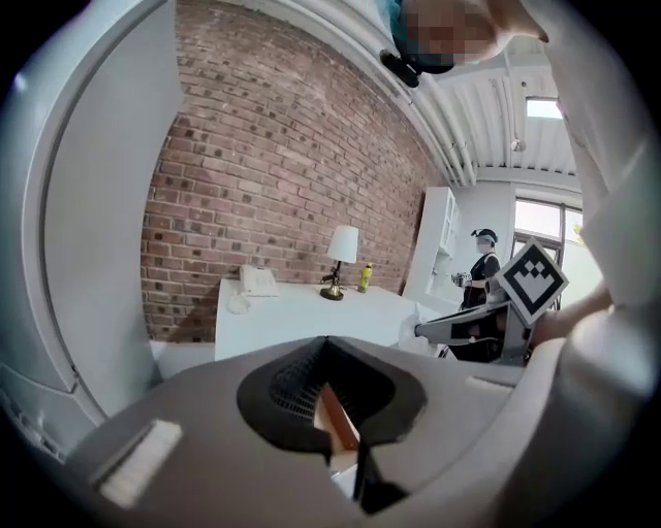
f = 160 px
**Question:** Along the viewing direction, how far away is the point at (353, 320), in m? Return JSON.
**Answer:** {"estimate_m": 0.660}

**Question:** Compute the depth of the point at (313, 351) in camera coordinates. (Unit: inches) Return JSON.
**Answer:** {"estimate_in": 3.7}

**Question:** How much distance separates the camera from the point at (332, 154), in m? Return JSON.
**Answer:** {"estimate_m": 0.895}

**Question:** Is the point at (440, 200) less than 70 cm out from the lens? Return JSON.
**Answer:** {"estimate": false}

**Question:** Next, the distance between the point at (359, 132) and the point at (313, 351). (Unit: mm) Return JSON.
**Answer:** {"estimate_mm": 1402}

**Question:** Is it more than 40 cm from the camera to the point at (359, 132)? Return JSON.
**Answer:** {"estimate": true}

